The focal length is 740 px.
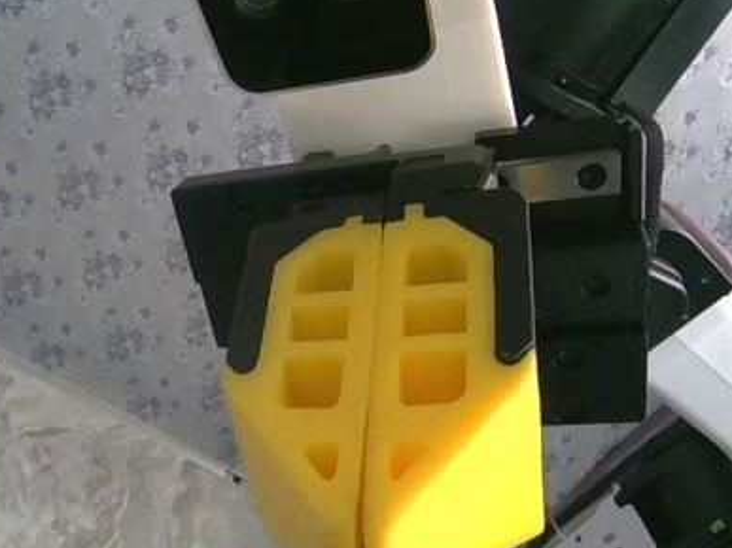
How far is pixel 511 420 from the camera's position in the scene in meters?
0.109

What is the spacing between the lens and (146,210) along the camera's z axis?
0.690 m

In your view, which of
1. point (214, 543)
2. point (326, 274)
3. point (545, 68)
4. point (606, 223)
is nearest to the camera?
point (326, 274)

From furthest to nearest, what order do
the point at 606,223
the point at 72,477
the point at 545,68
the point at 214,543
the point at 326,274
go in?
the point at 214,543 > the point at 72,477 > the point at 545,68 > the point at 606,223 > the point at 326,274

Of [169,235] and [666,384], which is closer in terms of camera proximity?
[666,384]

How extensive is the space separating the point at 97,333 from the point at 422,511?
28.14 inches

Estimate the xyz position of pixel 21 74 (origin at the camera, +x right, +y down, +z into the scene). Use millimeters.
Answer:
(-294, -170, 625)

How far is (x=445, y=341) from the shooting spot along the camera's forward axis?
0.117 metres

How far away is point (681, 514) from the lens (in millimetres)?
431

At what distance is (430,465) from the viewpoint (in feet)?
0.334

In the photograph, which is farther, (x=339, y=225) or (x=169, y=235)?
(x=169, y=235)

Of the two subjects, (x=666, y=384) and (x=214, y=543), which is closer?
(x=666, y=384)

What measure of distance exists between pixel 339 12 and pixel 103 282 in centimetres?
64.0

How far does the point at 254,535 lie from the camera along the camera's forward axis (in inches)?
28.19

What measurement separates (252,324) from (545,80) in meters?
0.129

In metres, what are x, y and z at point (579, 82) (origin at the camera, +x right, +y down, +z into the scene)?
(0.060, -0.054, 0.218)

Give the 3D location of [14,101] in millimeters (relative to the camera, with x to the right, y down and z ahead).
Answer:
(-306, -151, 635)

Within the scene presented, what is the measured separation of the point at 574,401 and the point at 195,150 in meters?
0.549

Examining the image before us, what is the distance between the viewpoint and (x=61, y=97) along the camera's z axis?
2.089ft

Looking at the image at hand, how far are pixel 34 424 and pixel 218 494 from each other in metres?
0.193

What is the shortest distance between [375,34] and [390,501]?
88mm

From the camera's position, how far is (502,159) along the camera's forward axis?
165mm

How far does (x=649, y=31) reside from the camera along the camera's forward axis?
21.9 cm
